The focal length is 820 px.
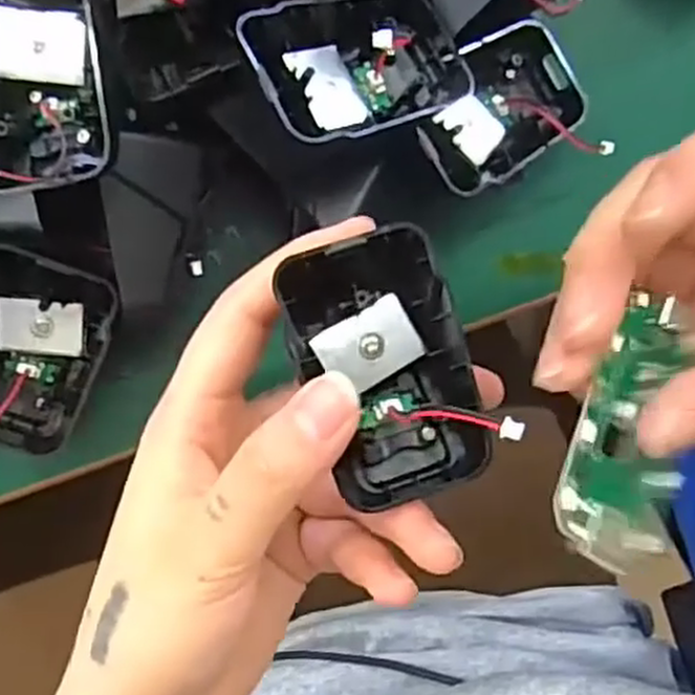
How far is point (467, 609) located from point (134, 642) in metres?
0.223

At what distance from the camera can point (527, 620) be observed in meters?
0.405

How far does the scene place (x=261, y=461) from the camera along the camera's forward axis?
0.650 feet

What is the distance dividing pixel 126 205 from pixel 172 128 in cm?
4.1

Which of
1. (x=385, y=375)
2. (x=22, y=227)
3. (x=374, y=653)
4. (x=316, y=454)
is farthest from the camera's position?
(x=374, y=653)

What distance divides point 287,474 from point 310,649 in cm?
21.5

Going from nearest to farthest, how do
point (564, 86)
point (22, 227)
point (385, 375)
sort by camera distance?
1. point (385, 375)
2. point (22, 227)
3. point (564, 86)

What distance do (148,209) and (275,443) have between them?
10.4 cm

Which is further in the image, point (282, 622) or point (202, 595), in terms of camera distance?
point (282, 622)

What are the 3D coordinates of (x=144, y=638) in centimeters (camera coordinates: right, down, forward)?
(-5.2, 7.4, 21.0)

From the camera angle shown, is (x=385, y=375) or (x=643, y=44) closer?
(x=385, y=375)

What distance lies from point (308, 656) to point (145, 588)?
0.645ft

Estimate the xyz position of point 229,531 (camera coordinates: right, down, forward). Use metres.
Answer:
(-0.029, 0.046, 0.203)

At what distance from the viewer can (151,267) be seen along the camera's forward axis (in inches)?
10.41

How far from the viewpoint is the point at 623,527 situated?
18.4 centimetres

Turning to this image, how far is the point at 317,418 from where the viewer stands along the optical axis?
199 millimetres

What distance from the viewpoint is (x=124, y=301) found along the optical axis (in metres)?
0.259

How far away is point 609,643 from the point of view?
0.419 meters

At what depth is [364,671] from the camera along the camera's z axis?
379 mm

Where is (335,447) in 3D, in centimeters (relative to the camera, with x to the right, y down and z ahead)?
(-0.3, 2.4, 19.9)

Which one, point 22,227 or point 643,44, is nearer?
point 22,227

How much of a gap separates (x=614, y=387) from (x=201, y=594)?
0.113 metres

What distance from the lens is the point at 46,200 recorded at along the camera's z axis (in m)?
0.251
